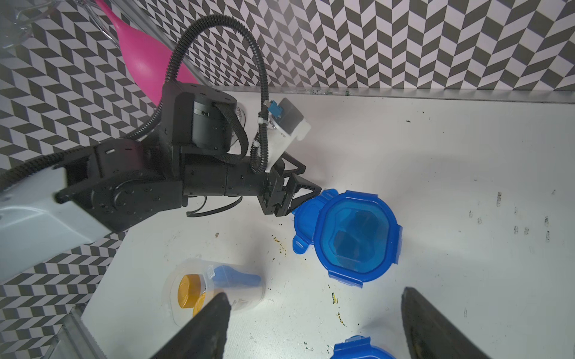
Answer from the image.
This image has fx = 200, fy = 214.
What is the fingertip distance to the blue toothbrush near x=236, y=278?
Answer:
I'd put it at 249 millimeters.
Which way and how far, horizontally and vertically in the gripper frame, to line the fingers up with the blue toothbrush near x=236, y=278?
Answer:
Move the gripper 105 millimeters left and 166 millimeters down.
